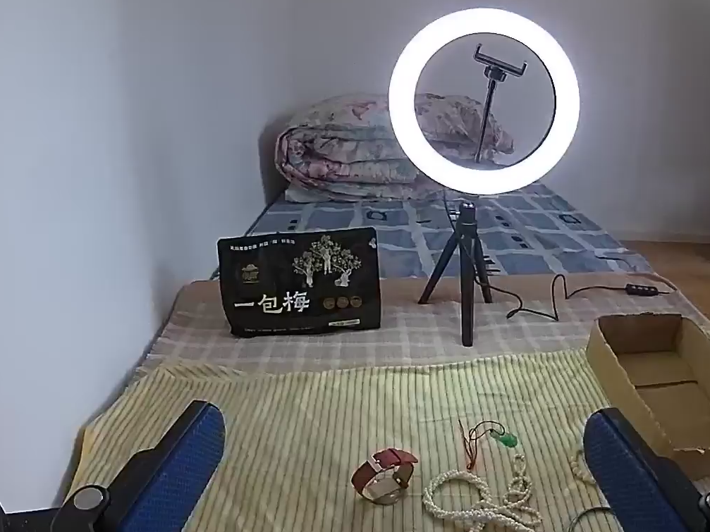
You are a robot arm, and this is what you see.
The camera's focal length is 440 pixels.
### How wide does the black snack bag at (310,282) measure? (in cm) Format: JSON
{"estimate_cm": 14.7}

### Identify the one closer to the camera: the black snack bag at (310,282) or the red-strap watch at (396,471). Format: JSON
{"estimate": "red-strap watch"}

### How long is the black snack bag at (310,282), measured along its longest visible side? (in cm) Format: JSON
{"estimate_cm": 23.2}

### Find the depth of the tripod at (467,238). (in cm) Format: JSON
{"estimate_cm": 62.6}

